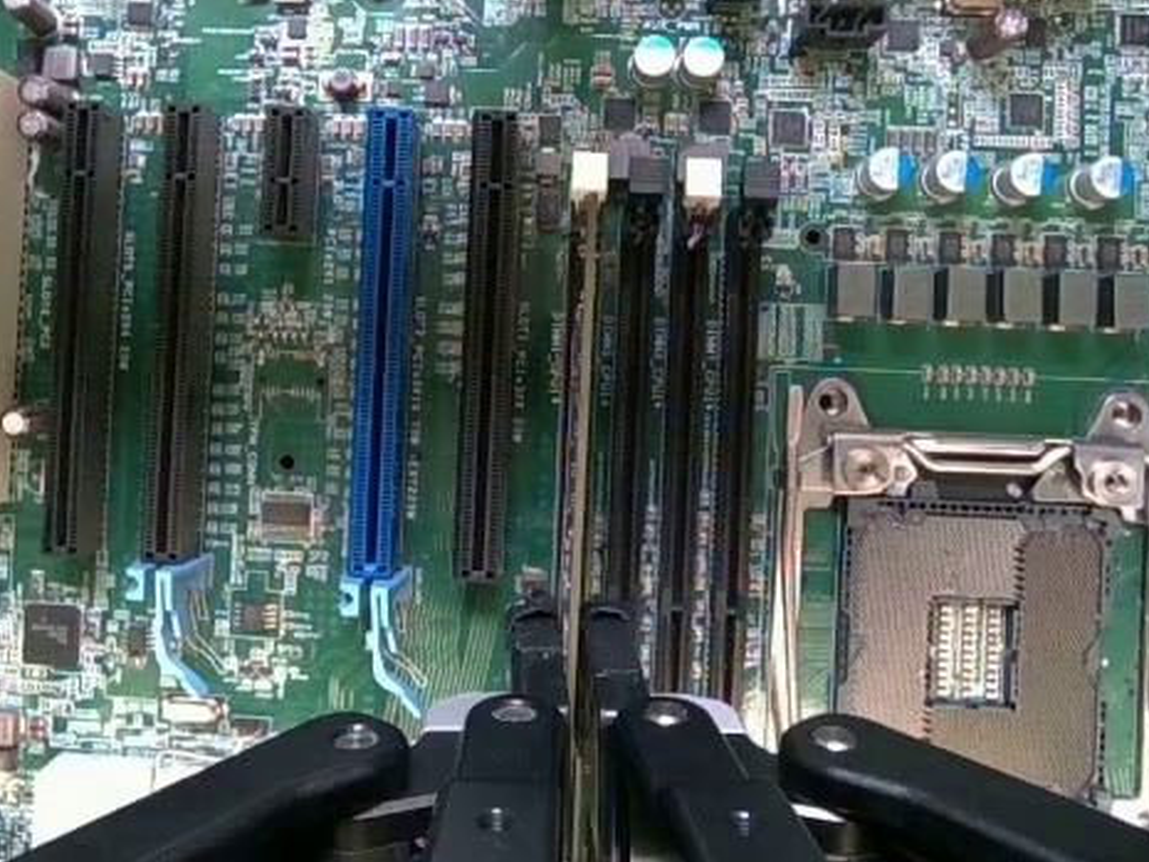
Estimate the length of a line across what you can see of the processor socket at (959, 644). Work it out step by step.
Real span ≈ 4.8 cm
Endpoints: (841, 637), (1095, 653)
Span in the image = √((1095 - 841)² + (653 - 637)²) = 255 px
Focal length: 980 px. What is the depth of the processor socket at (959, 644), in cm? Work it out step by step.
Depth = focal length × real span / span in the image = 980 × 4.8 / 255 = 18.4 cm
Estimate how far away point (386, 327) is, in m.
0.19
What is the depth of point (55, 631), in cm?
19.7
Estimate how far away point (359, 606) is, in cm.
18.1
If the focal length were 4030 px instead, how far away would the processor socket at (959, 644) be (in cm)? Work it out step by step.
Depth = focal length × real span / span in the image = 4030 × 4.8 / 255 = 75.9 cm
